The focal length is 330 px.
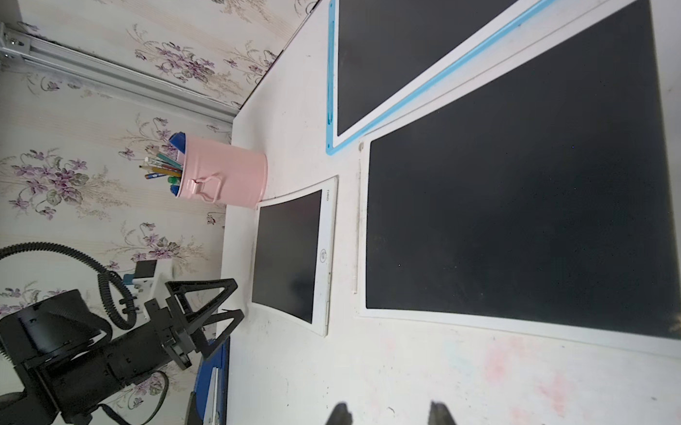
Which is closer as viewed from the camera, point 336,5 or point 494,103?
point 494,103

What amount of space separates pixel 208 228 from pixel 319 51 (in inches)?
19.76

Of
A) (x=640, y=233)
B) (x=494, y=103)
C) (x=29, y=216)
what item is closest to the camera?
(x=640, y=233)

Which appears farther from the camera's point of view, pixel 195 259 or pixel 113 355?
pixel 195 259

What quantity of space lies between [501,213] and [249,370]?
466 mm

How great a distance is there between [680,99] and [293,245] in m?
0.374

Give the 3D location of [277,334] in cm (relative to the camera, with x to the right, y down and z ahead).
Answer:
(-8.0, 15.2, 43.6)

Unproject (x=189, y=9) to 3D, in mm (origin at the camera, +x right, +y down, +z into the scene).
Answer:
(-233, -299, 576)

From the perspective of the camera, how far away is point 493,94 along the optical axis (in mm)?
197

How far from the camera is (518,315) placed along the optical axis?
0.536 feet

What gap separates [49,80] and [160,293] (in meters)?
0.511

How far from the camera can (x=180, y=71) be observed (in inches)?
28.37

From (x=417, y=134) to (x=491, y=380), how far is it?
0.551 feet

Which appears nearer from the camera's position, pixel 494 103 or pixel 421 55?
pixel 494 103

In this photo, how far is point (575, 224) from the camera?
5.72 inches

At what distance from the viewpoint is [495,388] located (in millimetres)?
169

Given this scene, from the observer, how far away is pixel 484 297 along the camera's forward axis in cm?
18.2

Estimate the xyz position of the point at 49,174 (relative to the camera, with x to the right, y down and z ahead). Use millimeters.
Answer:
(-522, -61, 675)

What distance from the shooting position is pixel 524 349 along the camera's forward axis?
15.8 cm

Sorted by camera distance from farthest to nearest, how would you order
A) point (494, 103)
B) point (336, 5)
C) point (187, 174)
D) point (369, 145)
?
point (187, 174) → point (336, 5) → point (369, 145) → point (494, 103)

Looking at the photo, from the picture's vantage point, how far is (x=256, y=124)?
636 mm

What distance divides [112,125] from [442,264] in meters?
0.764

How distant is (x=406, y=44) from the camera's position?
0.278 m
